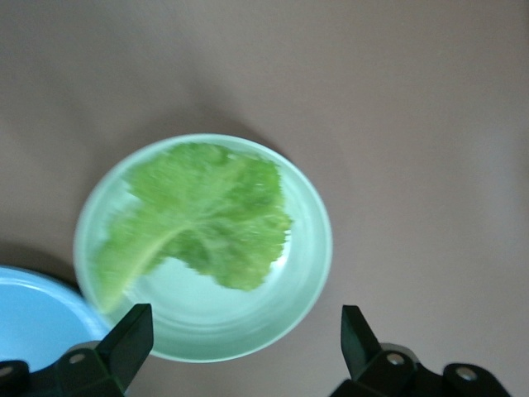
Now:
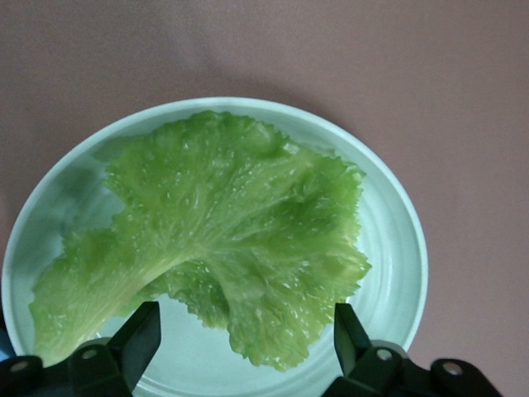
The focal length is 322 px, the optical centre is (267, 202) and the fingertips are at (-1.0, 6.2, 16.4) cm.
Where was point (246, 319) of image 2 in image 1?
[221, 262]
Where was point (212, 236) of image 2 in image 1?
[194, 215]
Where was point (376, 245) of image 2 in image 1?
[298, 209]
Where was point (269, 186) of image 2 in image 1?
[223, 181]
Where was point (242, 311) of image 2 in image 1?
[218, 257]
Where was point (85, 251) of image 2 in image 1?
[122, 234]
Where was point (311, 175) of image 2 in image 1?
[247, 171]
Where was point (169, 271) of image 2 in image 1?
[171, 240]
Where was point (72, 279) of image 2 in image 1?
[116, 251]
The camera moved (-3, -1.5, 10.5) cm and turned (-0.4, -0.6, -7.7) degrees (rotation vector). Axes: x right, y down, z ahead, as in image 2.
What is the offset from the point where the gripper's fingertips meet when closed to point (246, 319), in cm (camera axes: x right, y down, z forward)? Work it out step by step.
Same point in image 1: (221, 262)
Lens distortion: small
With the camera's turn undone = (221, 262) rotated by (0.4, 0.6, 7.7) degrees = (217, 253)
Shift in y = 253 - 319 = -66 px
Pixels from centre = 253 - 202 = 51 px
Depth = (focal length * move down - pixels from centre * move ahead) / shift = (322 * (-1.5) - 51 * 10.5) / (-66) = (-483 - 535.5) / (-66) = -1018.5 / (-66) = 15.4 cm
Right of the camera = (x - centre x) * depth / focal length = (246 - 267) * 15.4 / 322 = -1.0 cm
Down from the camera = (y - centre y) * depth / focal length = (319 - 202) * 15.4 / 322 = 5.6 cm
From the fingertips = (right, down, depth) - fingertips = (-1.0, 5.6, 15.4) - (-1.0, 6.2, 16.4) = (0.0, -0.6, -1.0) cm
If I closed now, would that point be between the fingertips? yes
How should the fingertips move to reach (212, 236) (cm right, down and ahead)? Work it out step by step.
Same point in image 1: (194, 215)
Lens distortion: small
With the camera's turn undone = (194, 215) rotated by (0.4, 0.6, 7.7) degrees = (197, 203)
Shift in y = 203 - 236 = -33 px
Pixels from centre = 203 - 202 = 1 px
Depth = (focal length * move down - pixels from centre * move ahead) / shift = (322 * (-1.5) - 1 * 10.5) / (-33) = (-483 - 10.5) / (-33) = -493.5 / (-33) = 15.0 cm
Right of the camera = (x - centre x) * depth / focal length = (212 - 267) * 15.0 / 322 = -2.6 cm
Down from the camera = (y - centre y) * depth / focal length = (236 - 202) * 15.0 / 322 = 1.6 cm
From the fingertips = (right, down, depth) - fingertips = (-2.6, 1.6, 15.0) - (-1.0, 6.2, 16.4) = (-1.6, -4.6, -1.4) cm
If I closed now, would that point be between the fingertips? no
